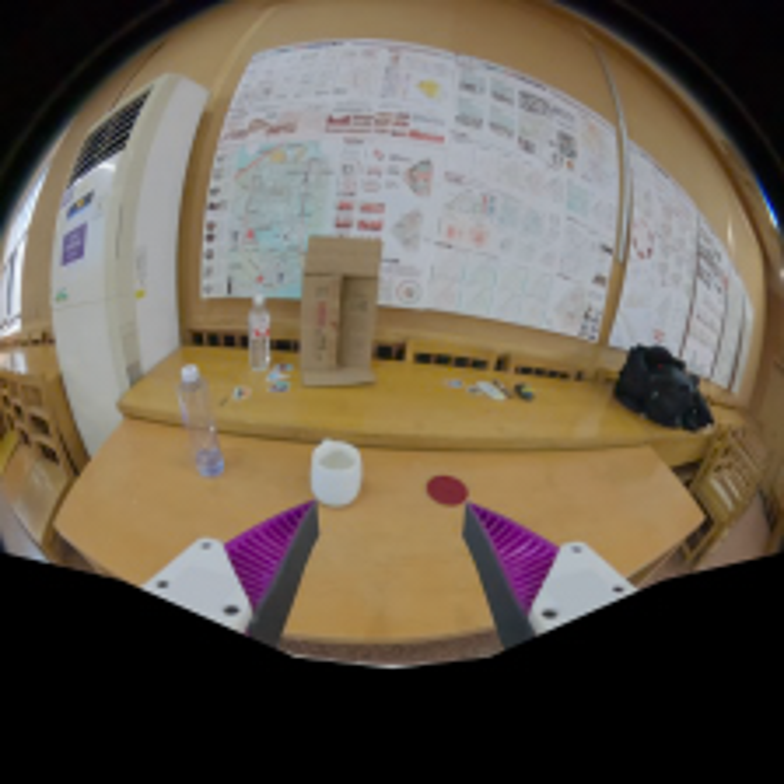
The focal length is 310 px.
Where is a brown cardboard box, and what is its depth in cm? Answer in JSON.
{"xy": [337, 306], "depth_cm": 82.4}
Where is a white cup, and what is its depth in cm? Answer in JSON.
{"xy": [327, 474], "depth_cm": 49.3}
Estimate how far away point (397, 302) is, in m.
1.036
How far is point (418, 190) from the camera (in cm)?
86.4
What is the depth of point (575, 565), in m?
0.079
